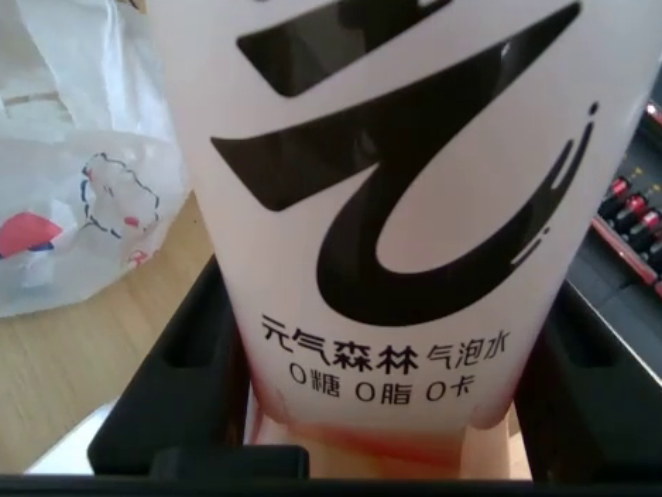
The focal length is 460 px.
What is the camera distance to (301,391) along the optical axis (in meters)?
0.080

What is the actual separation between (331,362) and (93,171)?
225 millimetres

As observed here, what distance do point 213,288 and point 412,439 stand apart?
0.164 ft

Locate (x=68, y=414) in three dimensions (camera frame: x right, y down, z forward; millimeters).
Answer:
(-114, 72, 204)

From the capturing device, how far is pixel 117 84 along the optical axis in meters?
0.355

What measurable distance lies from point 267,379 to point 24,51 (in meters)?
0.375

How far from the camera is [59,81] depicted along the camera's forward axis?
0.347 metres

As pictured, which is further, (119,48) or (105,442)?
(119,48)

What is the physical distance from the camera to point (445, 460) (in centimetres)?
8.8

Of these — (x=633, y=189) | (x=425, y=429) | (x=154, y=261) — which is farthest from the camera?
(x=633, y=189)

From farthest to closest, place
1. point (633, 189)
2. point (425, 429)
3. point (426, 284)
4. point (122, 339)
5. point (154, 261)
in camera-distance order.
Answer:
point (633, 189) → point (154, 261) → point (122, 339) → point (425, 429) → point (426, 284)

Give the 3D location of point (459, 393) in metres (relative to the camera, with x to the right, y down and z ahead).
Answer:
(0.021, 0.024, 0.076)

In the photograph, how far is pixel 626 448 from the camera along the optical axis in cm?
6.4

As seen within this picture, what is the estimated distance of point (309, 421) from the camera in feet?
0.276

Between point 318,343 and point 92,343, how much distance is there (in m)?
0.207

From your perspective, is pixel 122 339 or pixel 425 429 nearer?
pixel 425 429

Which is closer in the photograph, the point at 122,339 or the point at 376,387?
the point at 376,387

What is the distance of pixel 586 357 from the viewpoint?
84 millimetres

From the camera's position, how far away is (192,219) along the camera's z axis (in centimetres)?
38.6

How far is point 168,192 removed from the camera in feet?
0.979

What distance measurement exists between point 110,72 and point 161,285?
177 mm

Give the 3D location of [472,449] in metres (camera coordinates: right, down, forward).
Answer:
(0.027, 0.039, 0.088)

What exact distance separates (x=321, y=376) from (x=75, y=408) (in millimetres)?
180
